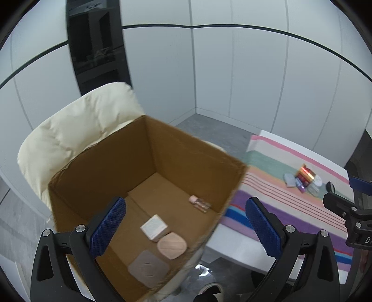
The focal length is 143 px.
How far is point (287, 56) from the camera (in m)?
0.664
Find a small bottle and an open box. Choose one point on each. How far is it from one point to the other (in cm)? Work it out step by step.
Small bottle: at (200, 204), depth ≈ 38.1 cm
Open box: at (149, 148), depth ≈ 40.6 cm
Difference across the image ≈ 21.4 cm
Depth difference = 40.6 − 38.1 = 2.5 cm
Distance = √(difference across the image² + depth difference²) = √(21.4² + 2.5²) = 21.5 cm
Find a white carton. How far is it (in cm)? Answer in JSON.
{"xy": [154, 226], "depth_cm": 29.4}
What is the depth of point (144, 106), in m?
1.070
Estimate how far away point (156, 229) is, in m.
0.291
